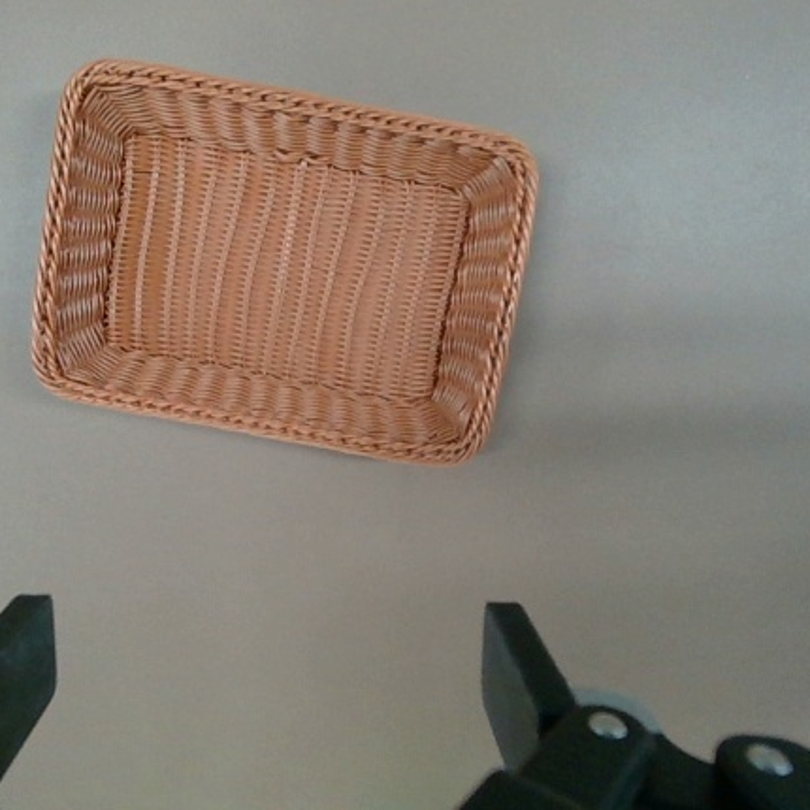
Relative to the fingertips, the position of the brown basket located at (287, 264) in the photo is higher.
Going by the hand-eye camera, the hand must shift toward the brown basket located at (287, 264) up.
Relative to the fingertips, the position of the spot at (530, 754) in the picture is lower.
